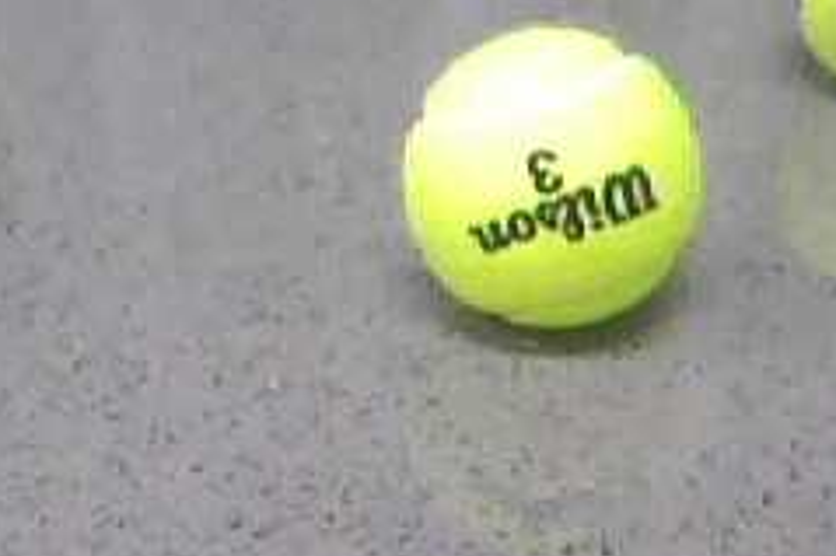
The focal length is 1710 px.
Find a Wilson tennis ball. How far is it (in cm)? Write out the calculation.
Location: (550, 148)
Edges: (422, 113), (684, 244)
Apparent size = √((684 - 422)² + (244 - 113)²) = 293 px
Actual size ≈ 6.4 cm
Depth = focal length × actual size / apparent size = 1710 × 6.4 / 293 = 37.4 cm
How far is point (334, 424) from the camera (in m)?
0.360
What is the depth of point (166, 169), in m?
0.462
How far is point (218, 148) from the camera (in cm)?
47.4
